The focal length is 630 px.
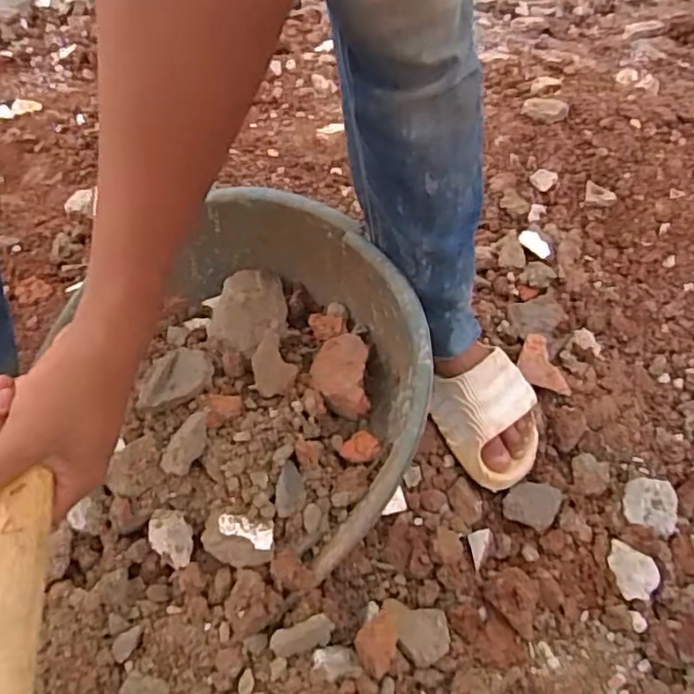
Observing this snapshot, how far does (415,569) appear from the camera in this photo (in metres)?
0.68

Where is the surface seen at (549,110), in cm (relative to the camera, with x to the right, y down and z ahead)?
(38.1, -44.5, 115.8)

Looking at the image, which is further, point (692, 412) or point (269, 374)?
point (692, 412)

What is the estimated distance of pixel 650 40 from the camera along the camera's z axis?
1.52 m

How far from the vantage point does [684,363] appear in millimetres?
903

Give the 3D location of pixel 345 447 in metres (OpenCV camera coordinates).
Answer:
(0.000, 0.108, 0.689)

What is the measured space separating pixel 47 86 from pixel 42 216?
457 millimetres

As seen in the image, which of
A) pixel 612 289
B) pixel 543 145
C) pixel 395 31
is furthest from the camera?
pixel 543 145

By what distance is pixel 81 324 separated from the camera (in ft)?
1.16

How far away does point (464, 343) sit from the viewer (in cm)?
75.4

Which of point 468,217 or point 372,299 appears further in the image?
point 372,299

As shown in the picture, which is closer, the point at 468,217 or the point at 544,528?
the point at 468,217

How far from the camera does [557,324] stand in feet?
2.86

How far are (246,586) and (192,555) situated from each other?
65 millimetres

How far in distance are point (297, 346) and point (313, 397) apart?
0.338 feet

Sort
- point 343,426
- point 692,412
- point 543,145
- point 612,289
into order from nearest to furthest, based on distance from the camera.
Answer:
point 343,426 → point 692,412 → point 612,289 → point 543,145

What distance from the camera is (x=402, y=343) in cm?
71.0

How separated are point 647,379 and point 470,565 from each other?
39.3cm

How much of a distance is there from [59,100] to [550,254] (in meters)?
1.00

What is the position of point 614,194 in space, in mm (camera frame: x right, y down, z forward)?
(455, -260, 1045)

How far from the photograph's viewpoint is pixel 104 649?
0.60 meters

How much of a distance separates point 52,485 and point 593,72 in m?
1.38

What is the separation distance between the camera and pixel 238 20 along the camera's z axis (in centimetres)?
27.7
